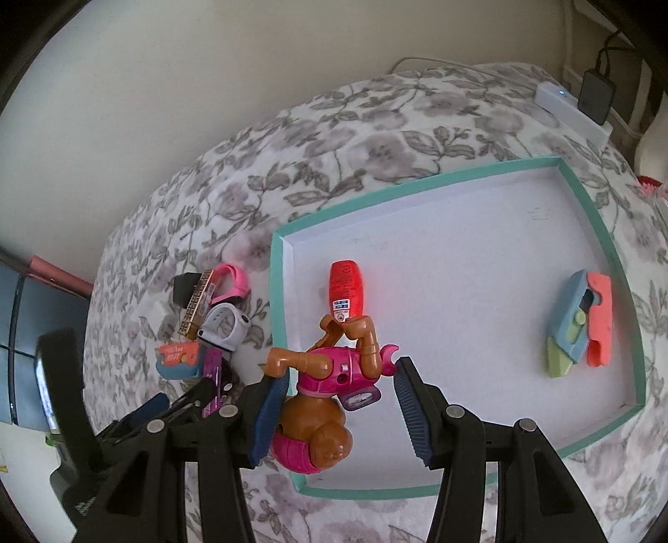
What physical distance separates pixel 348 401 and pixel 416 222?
164 millimetres

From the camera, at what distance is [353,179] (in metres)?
0.251

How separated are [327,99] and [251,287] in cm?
31.5

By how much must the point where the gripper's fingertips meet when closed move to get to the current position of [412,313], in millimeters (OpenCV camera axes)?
(55, -22, 60)

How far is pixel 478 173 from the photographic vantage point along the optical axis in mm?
176

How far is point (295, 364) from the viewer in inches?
3.80

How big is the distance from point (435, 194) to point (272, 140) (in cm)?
27.2

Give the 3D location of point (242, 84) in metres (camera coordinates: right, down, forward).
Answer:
(-0.171, -0.372, 0.318)

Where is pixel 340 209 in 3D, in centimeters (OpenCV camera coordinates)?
(0.1, -7.3, 21.3)

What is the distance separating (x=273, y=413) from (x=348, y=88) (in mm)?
438

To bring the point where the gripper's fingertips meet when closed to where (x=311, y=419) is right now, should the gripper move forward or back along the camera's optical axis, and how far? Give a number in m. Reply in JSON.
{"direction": "back", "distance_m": 0.036}

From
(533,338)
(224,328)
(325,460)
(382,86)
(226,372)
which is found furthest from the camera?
(382,86)

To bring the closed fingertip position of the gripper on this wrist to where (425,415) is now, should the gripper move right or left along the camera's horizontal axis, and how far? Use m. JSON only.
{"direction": "right", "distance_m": 0.027}

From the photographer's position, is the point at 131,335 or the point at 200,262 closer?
the point at 200,262

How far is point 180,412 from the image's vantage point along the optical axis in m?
0.130

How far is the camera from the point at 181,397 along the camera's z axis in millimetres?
154

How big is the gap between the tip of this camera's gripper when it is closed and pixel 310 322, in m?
0.095

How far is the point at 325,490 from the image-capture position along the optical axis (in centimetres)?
15.3

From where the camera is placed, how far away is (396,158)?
0.238m

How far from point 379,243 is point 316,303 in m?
0.075

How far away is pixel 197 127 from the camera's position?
38.1 cm

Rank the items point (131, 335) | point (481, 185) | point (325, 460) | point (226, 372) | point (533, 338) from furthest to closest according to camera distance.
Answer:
point (131, 335) → point (226, 372) → point (481, 185) → point (533, 338) → point (325, 460)

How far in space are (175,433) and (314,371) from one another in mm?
58

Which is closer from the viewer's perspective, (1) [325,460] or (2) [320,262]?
(1) [325,460]

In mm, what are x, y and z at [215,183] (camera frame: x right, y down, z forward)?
(-203, -184, 361)

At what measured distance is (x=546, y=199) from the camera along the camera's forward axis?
0.166 m

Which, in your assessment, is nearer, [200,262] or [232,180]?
[200,262]
